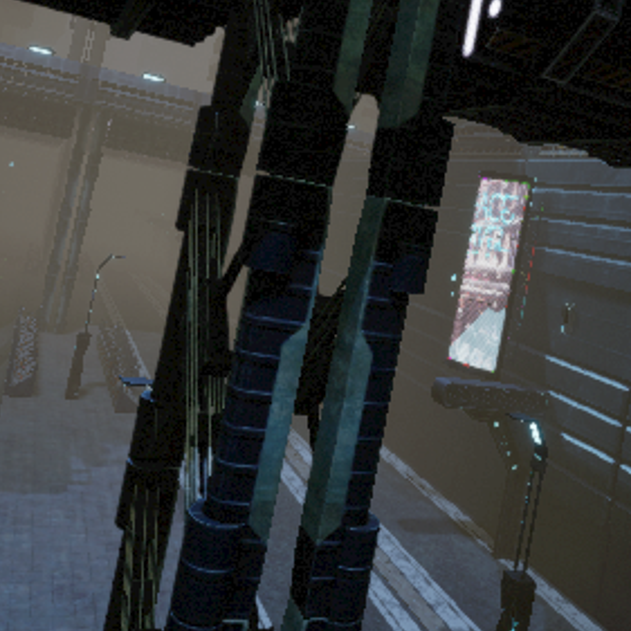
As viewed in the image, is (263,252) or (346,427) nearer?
(263,252)

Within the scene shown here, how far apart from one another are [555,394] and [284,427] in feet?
59.5

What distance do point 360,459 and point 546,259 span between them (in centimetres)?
1851

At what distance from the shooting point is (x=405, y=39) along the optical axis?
5011 millimetres

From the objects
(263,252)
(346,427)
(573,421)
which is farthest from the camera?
(573,421)

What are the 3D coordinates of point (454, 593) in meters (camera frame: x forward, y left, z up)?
(19.97, -3.57, -6.79)

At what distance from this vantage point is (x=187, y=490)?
574 centimetres

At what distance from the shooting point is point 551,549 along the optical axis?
856 inches

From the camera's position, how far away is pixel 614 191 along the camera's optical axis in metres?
20.2

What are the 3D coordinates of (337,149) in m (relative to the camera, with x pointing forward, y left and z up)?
(4.88, -0.16, 1.18)

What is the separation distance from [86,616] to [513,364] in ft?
46.0

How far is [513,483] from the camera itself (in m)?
22.3

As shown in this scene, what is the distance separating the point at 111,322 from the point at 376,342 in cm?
4081

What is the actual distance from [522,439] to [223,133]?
1728 cm

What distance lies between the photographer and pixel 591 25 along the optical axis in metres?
4.95

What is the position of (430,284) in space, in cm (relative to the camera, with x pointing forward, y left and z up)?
(2908, -464, 148)

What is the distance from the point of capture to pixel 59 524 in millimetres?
19336

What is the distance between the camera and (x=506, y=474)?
23.8m

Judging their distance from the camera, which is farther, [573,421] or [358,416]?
[573,421]

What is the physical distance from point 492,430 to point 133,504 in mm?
15785

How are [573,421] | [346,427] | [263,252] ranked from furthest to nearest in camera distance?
[573,421] → [346,427] → [263,252]

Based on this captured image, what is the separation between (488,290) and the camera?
1001 inches
